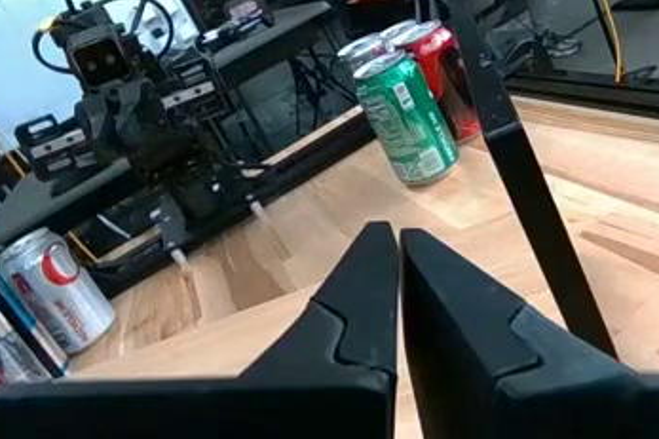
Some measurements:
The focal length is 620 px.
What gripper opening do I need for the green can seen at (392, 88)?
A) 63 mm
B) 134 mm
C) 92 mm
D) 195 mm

A)

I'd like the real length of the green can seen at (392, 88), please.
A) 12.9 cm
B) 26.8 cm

A)

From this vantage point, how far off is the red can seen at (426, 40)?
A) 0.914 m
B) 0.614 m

B)

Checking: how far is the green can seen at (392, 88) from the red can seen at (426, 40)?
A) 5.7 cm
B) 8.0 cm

B)

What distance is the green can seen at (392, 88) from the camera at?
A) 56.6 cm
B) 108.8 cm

A)

